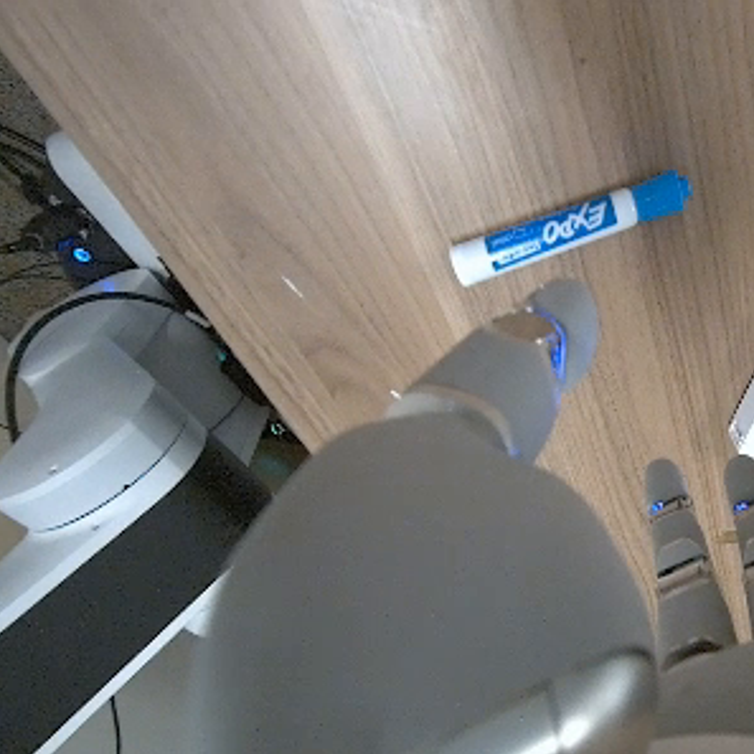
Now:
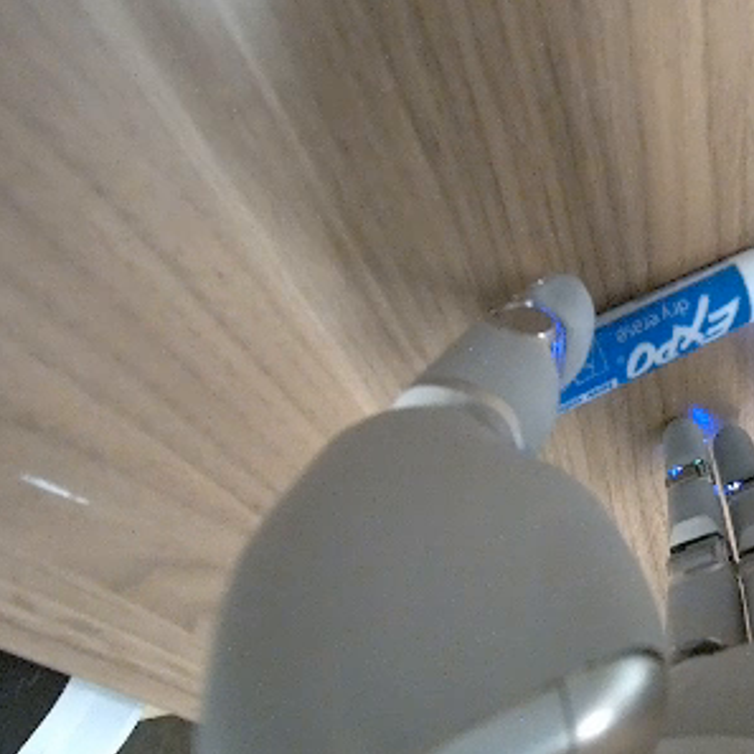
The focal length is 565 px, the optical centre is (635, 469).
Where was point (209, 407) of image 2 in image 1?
[357, 254]
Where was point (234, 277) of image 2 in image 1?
[373, 188]
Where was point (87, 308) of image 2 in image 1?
[319, 196]
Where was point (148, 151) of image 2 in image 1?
[349, 131]
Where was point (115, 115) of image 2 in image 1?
[341, 117]
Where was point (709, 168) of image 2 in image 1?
[594, 152]
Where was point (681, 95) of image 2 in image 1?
[571, 114]
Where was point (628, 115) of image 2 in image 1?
[545, 123]
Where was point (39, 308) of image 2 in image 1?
[303, 193]
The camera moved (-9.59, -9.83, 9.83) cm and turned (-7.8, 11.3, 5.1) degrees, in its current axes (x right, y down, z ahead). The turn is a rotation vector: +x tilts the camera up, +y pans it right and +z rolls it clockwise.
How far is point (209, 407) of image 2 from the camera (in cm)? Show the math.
Same point in image 1: (357, 254)
Lens distortion: small, but non-square pixels can throw off triangulation
Depth: about 11.8 cm
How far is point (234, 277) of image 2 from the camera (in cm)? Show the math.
Same point in image 1: (373, 188)
Lens distortion: small, but non-square pixels can throw off triangulation
Depth: about 10.3 cm
